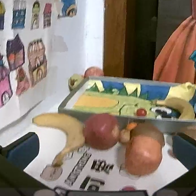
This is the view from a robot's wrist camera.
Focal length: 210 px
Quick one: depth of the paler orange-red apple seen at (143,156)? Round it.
Roughly 30 centimetres.
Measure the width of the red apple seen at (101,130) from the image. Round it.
Around 7 centimetres across.
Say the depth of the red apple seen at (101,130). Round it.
Roughly 36 centimetres.
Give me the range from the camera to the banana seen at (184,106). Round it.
The camera is 49 centimetres from the banana seen at (184,106).
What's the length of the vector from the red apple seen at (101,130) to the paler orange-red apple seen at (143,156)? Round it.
My estimate is 9 centimetres.
